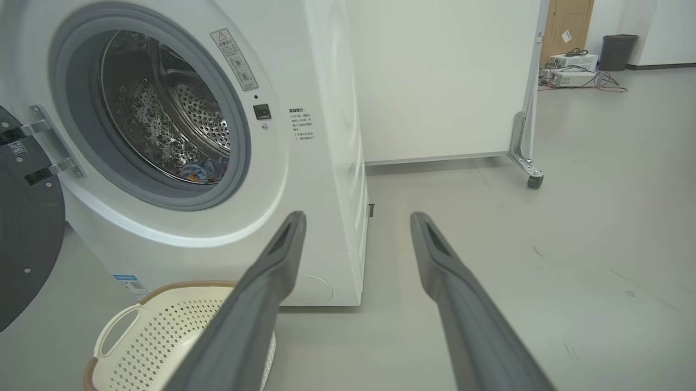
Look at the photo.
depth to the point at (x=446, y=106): 41 inches
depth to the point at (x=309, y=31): 13 inches
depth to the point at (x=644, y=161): 40 inches
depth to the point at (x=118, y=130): 21 inches
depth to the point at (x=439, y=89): 40 inches
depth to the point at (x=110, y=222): 21 inches
